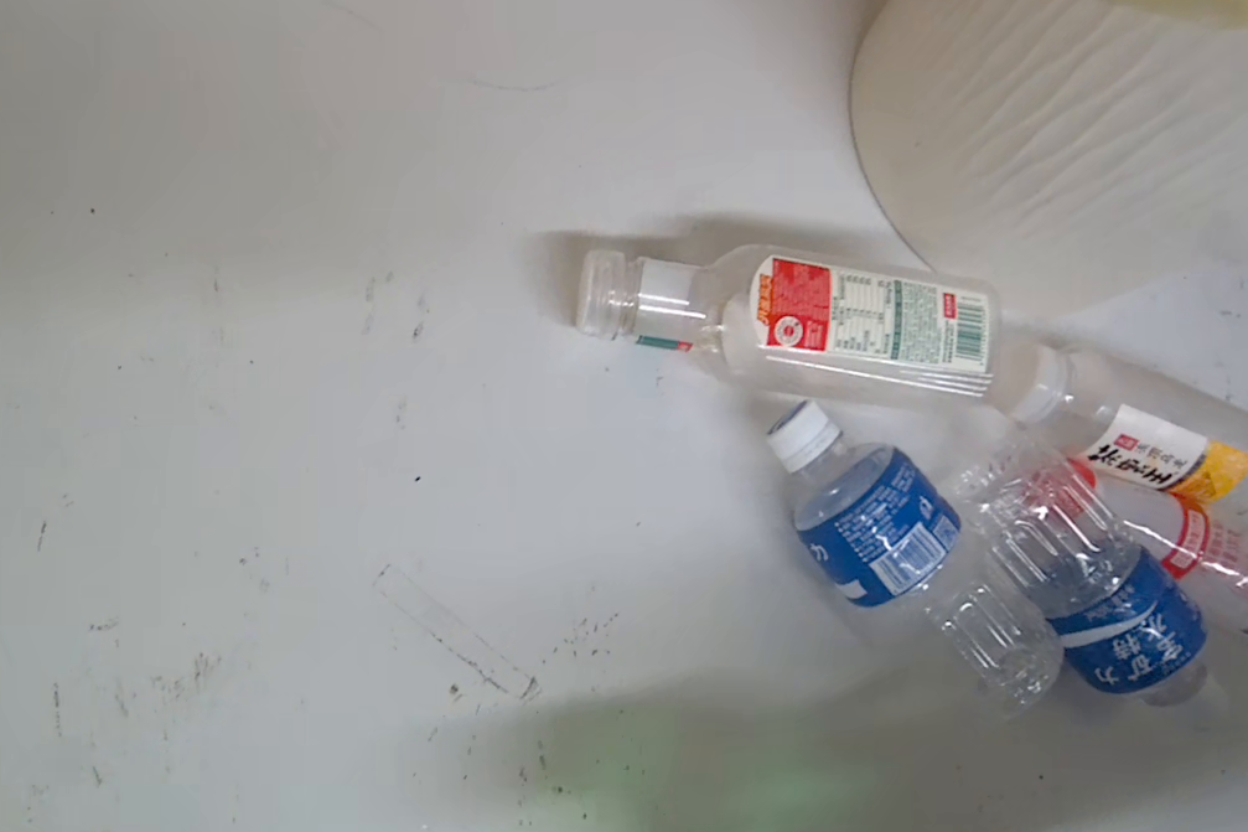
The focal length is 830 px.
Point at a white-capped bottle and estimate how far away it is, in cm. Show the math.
Position in the image: (1130, 420)
Endpoints: (1119, 477), (1157, 373)
Span in pixels = √((1157 − 1119)² + (477 − 373)²) = 111 px
Actual span ≈ 5.5 cm
Depth = focal length × actual span ÷ span in pixels = 830 × 5.5 ÷ 111 = 41.1 cm
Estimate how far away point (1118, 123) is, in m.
0.354
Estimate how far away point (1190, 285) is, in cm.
53.5
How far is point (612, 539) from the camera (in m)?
0.408
